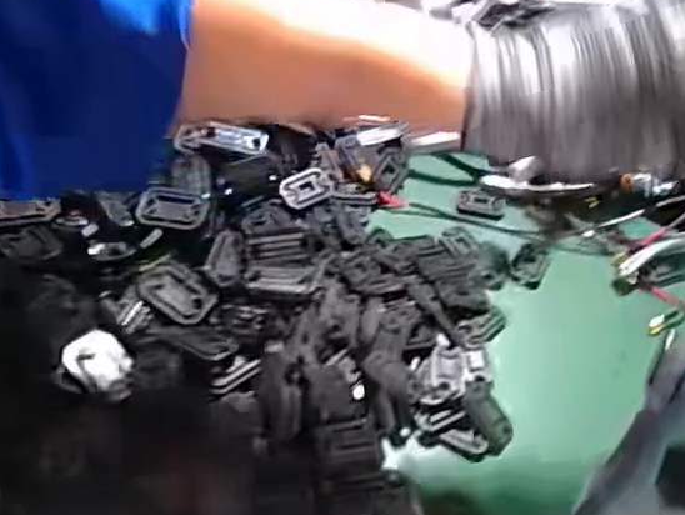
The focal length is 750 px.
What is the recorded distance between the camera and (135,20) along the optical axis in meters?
0.28

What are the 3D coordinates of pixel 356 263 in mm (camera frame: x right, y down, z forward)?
(10, 3, 480)

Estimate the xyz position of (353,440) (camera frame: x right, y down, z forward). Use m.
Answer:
(0.006, 0.097, 0.400)

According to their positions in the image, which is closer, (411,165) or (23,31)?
(23,31)

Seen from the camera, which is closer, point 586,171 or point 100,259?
point 586,171

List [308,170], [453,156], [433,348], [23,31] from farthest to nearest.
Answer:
[453,156] > [308,170] > [433,348] > [23,31]

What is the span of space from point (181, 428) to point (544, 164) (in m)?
0.24

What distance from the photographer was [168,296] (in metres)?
0.45

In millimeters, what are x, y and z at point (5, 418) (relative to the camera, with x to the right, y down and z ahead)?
(-178, 86, 419)

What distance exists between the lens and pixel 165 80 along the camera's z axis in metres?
0.31

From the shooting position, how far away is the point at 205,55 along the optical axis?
0.991 ft

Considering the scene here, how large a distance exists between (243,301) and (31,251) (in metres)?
0.13

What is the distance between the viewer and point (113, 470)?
402mm

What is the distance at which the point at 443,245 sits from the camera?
1.698ft

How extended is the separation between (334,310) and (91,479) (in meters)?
0.16

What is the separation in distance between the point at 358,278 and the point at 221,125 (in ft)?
0.46

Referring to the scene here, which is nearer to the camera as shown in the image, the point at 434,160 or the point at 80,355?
the point at 80,355

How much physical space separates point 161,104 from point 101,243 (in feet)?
0.51

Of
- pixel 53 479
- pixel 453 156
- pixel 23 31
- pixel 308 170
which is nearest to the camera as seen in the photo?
pixel 23 31

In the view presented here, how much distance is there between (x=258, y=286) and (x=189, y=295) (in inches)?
1.56

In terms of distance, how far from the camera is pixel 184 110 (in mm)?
334

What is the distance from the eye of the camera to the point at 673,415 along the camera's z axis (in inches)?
7.76

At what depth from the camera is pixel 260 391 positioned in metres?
0.42
